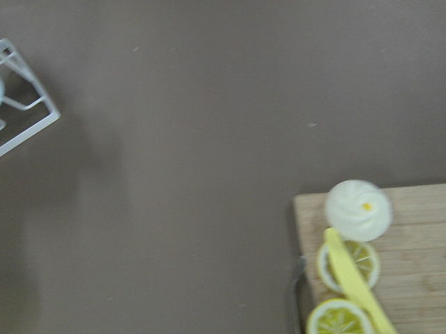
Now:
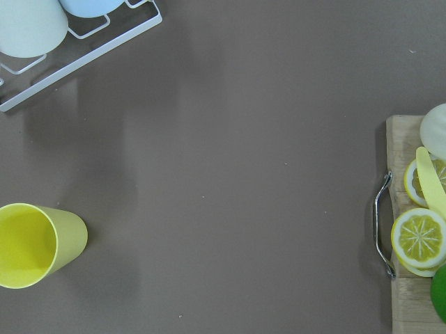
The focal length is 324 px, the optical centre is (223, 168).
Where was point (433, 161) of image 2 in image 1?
[345, 242]
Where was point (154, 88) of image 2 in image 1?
[53, 187]
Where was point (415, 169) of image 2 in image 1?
[327, 253]
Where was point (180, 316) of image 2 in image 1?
out of view
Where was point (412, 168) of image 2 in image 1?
[324, 252]
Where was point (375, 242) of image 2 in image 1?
out of view
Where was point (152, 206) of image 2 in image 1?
[52, 318]
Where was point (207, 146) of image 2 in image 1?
[109, 245]
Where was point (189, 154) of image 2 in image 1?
[91, 255]
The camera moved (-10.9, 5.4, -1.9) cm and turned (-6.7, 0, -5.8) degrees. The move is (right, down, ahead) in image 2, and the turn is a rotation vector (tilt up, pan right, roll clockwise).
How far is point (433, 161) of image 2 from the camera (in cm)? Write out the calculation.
In image 1: (345, 242)
Lens distortion: small
With the camera's turn undone = (345, 242) rotated by (6.7, 0, 5.8) degrees = (336, 215)
Shift in x = 336 - 433 = -97 px
Pixels from centre = 336 - 223 = 113 px
Depth = (focal length * move right - pixels from centre * move ahead) / shift = (324 * (-10.9) - 113 * (-1.9)) / (-97) = (-3531.6 - (-214.7)) / (-97) = -3316.9 / (-97) = 34.2 cm
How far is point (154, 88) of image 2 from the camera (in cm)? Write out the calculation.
In image 1: (53, 187)
Lens distortion: small
With the camera's turn undone = (53, 187) rotated by (6.7, 0, 5.8) degrees = (53, 132)
Shift in x = 53 - 154 = -101 px
Pixels from centre = 53 - 223 = -170 px
Depth = (focal length * move right - pixels from centre * move ahead) / shift = (324 * (-10.9) - (-170) * (-1.9)) / (-101) = (-3531.6 - 323) / (-101) = -3854.6 / (-101) = 38.2 cm
